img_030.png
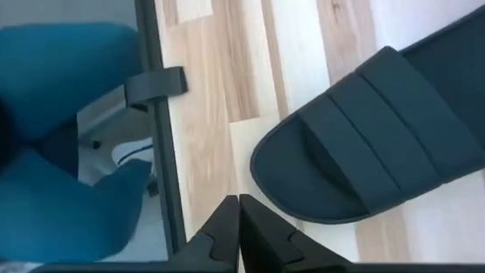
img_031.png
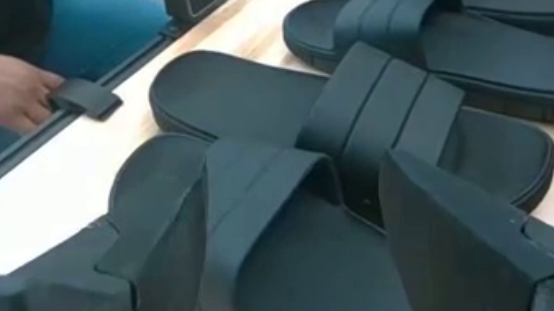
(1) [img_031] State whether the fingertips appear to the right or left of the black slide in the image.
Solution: left
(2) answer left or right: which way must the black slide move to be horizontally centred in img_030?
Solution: left
